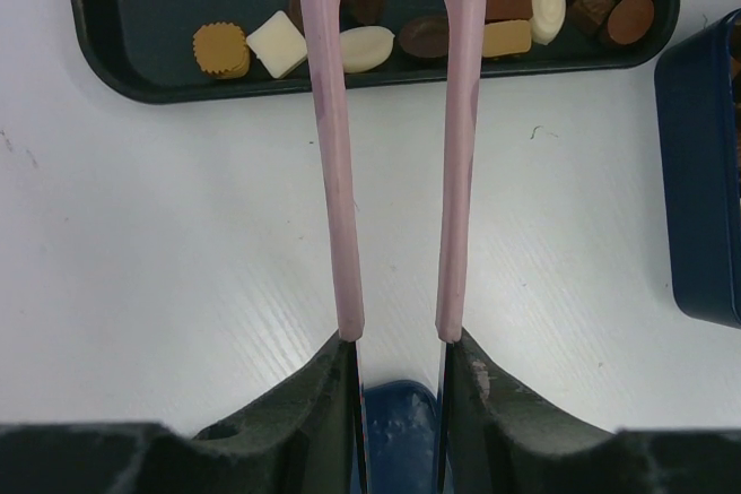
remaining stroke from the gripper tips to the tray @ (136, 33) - 0.206 m
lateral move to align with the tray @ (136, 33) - left: 0.155 m
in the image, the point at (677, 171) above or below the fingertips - above
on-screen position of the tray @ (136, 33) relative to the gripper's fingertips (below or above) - above
